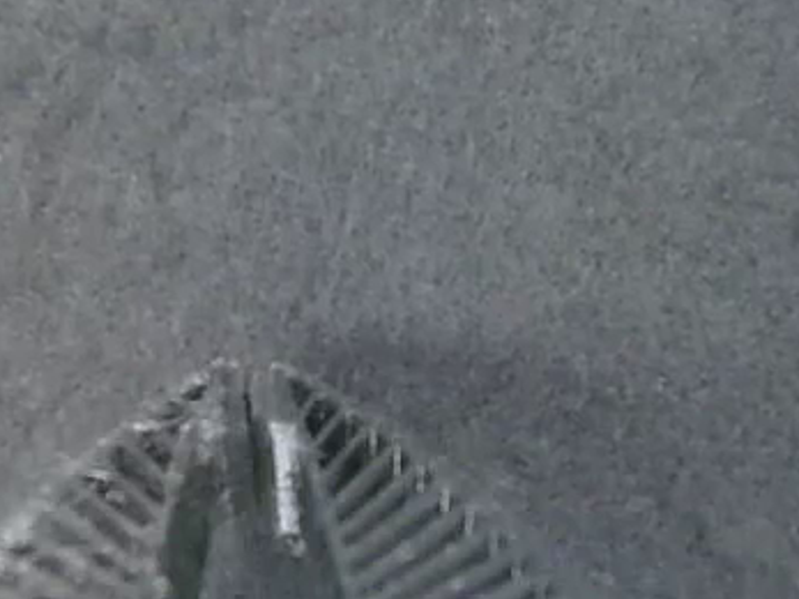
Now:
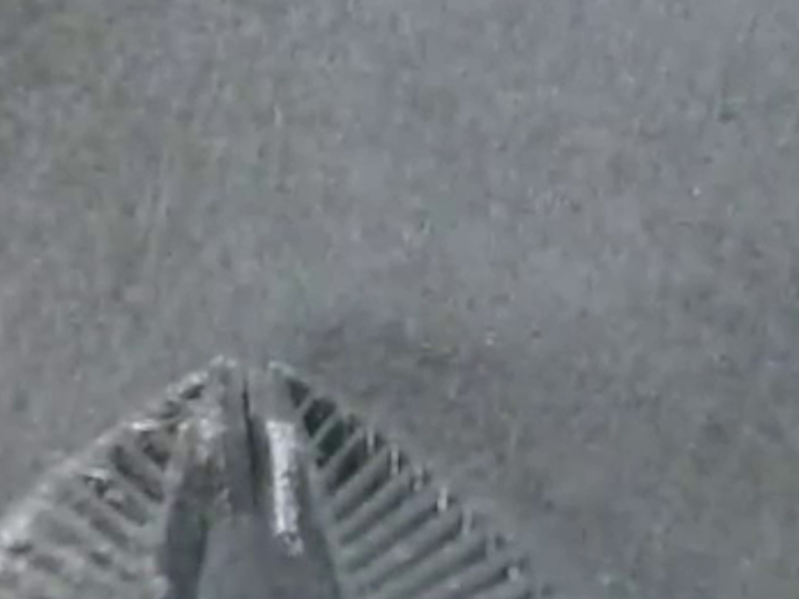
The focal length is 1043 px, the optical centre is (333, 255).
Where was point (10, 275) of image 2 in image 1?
[193, 281]
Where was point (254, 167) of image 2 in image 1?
[440, 194]
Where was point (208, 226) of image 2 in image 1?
[390, 249]
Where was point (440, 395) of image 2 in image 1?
[605, 436]
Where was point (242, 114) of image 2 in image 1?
[433, 140]
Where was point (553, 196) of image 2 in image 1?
[733, 248]
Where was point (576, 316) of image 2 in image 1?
[746, 369]
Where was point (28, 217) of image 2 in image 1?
[215, 225]
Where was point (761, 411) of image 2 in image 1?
out of view
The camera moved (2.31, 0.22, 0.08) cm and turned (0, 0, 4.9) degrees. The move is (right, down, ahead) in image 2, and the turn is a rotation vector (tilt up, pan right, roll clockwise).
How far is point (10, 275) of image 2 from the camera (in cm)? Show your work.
Same point in image 1: (193, 281)
Lens distortion: small
Without the rotation = (193, 281) rotated by (0, 0, -4.9) degrees = (196, 293)
Shift in x = 196 - 10 = 186 px
Pixels from centre = 196 - 333 = -137 px
Depth = (focal length × move right - pixels from centre × move ahead) / shift = (1043 × 2.31 - (-137) × 0.08) / 186 = (2409.33 - (-10.96)) / 186 = 2420.29 / 186 = 13.0 cm
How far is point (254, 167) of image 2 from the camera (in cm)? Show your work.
Same point in image 1: (440, 194)
Lens distortion: small
Without the rotation = (440, 194) rotated by (0, 0, -4.9) degrees = (434, 185)
Shift in x = 434 - 254 = 180 px
Pixels from centre = 434 - 333 = 101 px
Depth = (focal length × move right - pixels from centre × move ahead) / shift = (1043 × 2.31 - 101 × 0.08) / 180 = (2409.33 - 8.08) / 180 = 2401.25 / 180 = 13.3 cm
